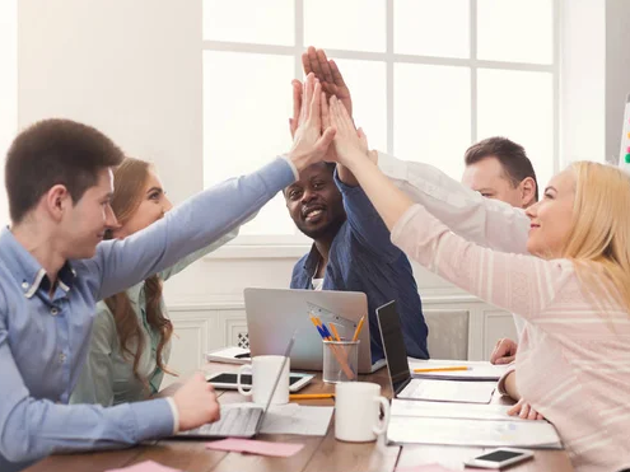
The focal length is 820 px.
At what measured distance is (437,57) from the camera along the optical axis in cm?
496

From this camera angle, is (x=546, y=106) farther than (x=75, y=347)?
Yes

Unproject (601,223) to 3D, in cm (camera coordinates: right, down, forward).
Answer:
(58, -3, 166)

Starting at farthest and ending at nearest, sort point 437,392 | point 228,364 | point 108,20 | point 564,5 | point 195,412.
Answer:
point 564,5
point 108,20
point 228,364
point 437,392
point 195,412

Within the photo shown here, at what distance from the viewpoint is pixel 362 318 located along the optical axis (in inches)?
81.0

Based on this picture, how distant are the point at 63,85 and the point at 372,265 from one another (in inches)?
90.4

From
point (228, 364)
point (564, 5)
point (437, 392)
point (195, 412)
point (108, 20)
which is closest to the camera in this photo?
point (195, 412)

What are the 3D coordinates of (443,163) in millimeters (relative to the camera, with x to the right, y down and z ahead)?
(779, -440, 4988)

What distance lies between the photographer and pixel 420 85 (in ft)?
16.3

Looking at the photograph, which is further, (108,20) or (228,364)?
(108,20)

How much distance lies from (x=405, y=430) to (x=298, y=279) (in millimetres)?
1408

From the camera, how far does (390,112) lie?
491cm

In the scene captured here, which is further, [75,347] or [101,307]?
[101,307]

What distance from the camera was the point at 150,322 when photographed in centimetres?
236

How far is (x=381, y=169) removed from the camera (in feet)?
6.99

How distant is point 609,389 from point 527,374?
0.57ft

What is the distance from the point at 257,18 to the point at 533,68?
1776 mm

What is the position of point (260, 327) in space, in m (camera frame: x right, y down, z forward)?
(-0.15, 0.24, 2.20)

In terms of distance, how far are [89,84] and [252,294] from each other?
240cm

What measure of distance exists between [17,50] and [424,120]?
7.59 feet

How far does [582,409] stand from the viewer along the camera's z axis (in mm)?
1564

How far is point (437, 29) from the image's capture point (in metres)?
4.97

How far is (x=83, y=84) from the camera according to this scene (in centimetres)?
416
